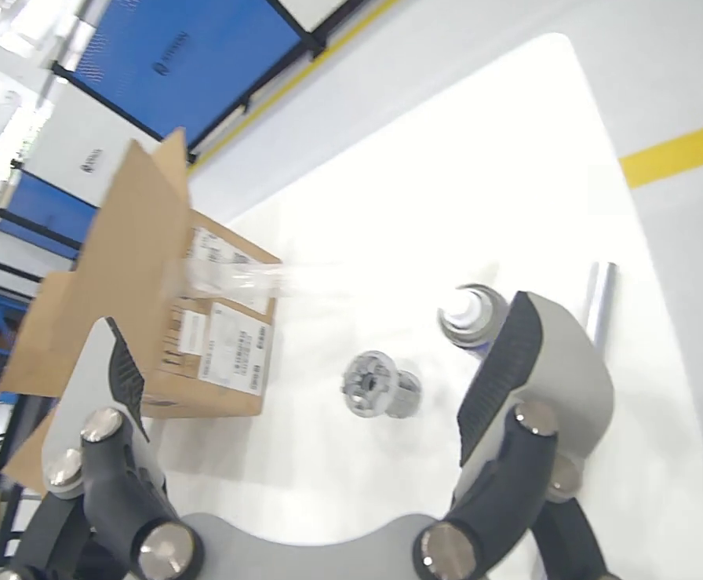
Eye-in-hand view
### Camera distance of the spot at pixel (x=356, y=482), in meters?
0.367 m, roughly.

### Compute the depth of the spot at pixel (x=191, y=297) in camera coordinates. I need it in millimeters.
I'd say 433 mm.

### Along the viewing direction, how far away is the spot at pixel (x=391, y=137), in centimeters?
The depth is 51.3 cm.

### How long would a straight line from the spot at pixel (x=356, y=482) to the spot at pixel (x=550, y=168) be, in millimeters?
I get 343 mm.

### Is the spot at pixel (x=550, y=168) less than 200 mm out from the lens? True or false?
False.

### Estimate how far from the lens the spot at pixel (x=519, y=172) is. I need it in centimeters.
About 36.8 cm from the camera.

